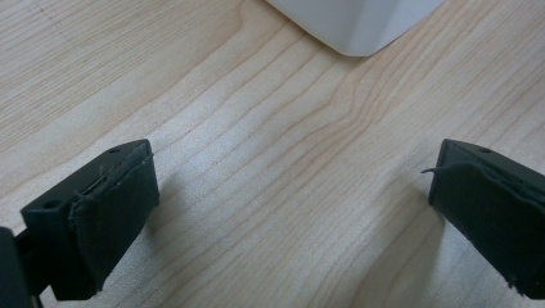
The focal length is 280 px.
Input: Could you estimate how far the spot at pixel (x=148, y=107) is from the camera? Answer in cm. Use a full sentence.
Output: The distance from the camera to the spot at pixel (x=148, y=107) is 14 cm.
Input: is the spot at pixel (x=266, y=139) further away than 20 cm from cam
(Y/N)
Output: N
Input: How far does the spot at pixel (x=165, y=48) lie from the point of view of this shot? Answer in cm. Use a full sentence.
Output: From the lens, the spot at pixel (x=165, y=48) is about 15 cm away.
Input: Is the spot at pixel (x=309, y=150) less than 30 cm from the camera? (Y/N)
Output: Y
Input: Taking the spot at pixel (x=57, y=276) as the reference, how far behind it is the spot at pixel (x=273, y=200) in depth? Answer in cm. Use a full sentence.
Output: The spot at pixel (x=273, y=200) sits deeper in the scene than the spot at pixel (x=57, y=276), by 6 cm.
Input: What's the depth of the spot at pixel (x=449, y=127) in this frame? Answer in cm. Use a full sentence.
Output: Looking through the camera, the spot at pixel (x=449, y=127) is about 14 cm away.
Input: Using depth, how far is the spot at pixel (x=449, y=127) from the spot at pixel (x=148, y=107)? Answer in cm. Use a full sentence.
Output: Measured point to point, the spot at pixel (x=449, y=127) and the spot at pixel (x=148, y=107) are 15 cm apart.
